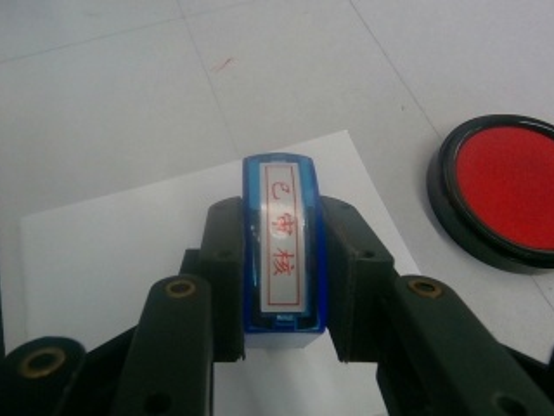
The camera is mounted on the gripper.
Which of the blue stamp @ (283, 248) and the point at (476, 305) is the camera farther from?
point at (476, 305)
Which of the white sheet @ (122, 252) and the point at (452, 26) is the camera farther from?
point at (452, 26)
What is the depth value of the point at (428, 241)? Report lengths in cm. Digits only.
16.0
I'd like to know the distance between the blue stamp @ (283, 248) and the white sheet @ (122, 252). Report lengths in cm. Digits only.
8.6
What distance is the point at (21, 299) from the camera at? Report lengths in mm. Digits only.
137
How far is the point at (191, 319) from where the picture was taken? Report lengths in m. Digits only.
0.061
